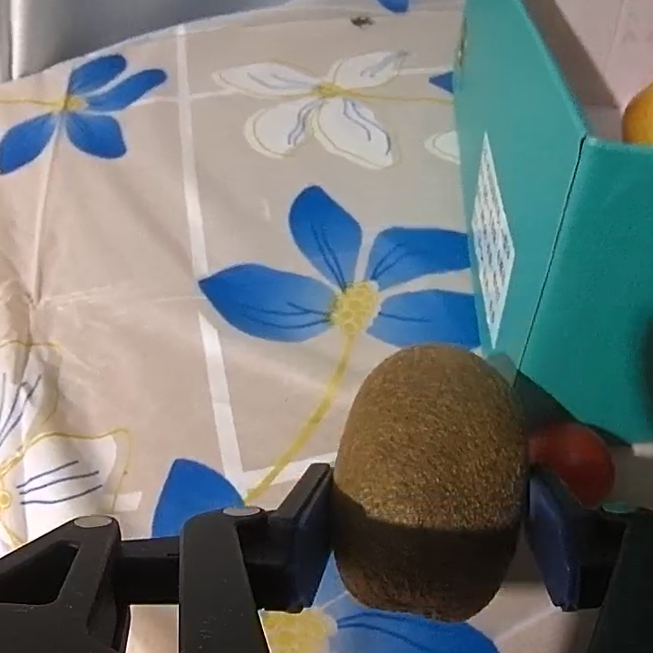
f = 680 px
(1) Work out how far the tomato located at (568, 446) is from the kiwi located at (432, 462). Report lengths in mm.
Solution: 69 millimetres
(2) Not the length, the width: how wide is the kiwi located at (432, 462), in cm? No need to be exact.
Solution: 4 centimetres
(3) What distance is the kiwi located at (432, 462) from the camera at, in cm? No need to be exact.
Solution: 12 centimetres
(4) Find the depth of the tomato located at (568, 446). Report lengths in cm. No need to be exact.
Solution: 18 centimetres
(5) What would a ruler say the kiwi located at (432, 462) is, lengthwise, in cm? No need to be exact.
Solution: 6 centimetres
